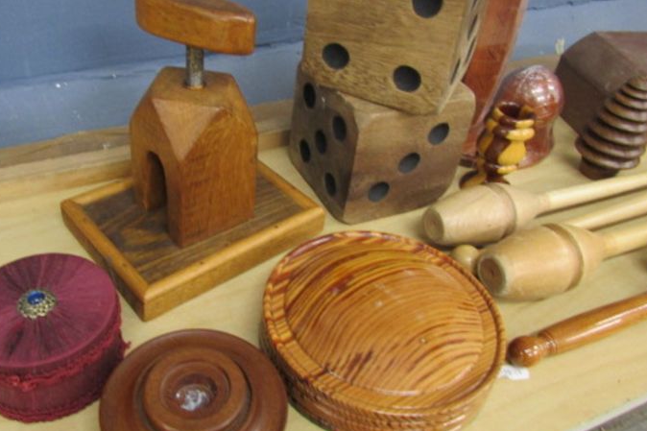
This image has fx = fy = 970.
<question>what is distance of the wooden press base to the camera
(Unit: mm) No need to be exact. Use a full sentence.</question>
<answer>The wooden press base lies at roughly 543 mm from the camera.</answer>
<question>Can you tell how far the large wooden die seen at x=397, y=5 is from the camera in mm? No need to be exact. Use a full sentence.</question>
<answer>From the viewpoint of this photo, the large wooden die seen at x=397, y=5 is 539 mm away.</answer>
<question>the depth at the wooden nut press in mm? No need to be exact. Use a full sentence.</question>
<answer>The distance from the camera to the wooden nut press comes out to 524 mm.</answer>
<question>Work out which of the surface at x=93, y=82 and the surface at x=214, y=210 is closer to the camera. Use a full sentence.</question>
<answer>For the surface at x=93, y=82 versus the surface at x=214, y=210, closer to the camera is the surface at x=214, y=210.</answer>
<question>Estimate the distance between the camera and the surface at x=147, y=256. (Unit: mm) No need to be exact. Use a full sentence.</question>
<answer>Relative to the camera, the surface at x=147, y=256 sits at a depth of 545 mm.</answer>
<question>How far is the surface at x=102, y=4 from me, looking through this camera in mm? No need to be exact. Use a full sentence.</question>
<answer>The distance between the lens and the surface at x=102, y=4 is 662 mm.</answer>
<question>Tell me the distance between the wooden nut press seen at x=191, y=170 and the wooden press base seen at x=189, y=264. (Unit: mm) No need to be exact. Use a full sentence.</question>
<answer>The vector from the wooden nut press seen at x=191, y=170 to the wooden press base seen at x=189, y=264 has a length of 55 mm.</answer>
